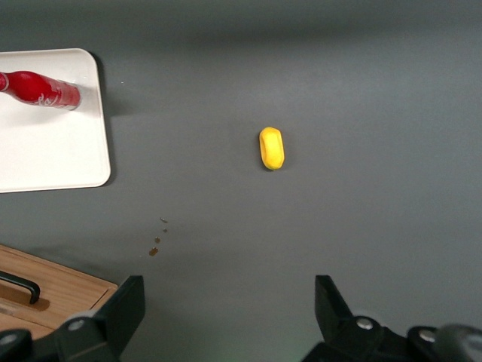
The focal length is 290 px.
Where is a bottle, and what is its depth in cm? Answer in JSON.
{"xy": [28, 87], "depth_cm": 43.6}
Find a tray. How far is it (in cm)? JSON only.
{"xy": [53, 147], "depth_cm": 58.1}
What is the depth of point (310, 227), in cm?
62.2
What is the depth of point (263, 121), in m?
0.585
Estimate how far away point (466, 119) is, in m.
0.596
